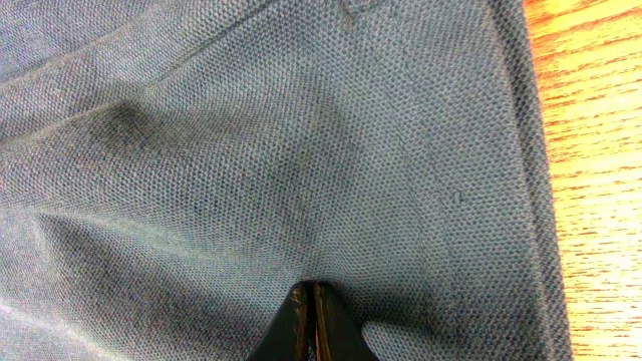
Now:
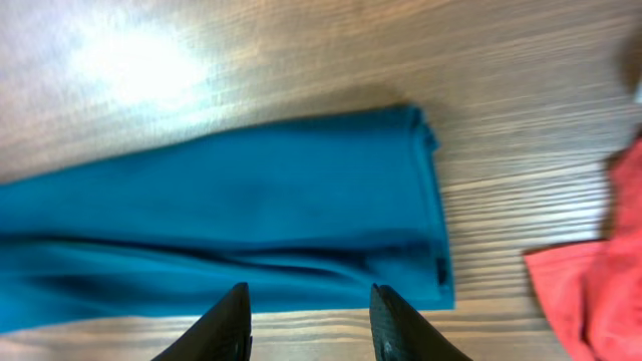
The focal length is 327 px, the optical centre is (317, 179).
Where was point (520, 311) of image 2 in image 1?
out of view
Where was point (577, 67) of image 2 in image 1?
out of view
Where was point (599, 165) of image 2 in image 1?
out of view
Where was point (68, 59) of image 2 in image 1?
out of view
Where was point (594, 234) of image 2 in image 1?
out of view
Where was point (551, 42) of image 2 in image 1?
out of view
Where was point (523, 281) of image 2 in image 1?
out of view
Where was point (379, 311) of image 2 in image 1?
on the gripper
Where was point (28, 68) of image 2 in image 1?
out of view
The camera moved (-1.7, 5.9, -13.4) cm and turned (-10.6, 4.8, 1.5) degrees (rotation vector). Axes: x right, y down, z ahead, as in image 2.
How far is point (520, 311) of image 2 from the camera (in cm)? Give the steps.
In image 1: out of view, so can't triangulate
Estimated depth ≈ 26.5 cm
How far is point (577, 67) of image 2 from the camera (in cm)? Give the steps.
In image 1: out of view, so can't triangulate
Estimated depth ≈ 19.4 cm
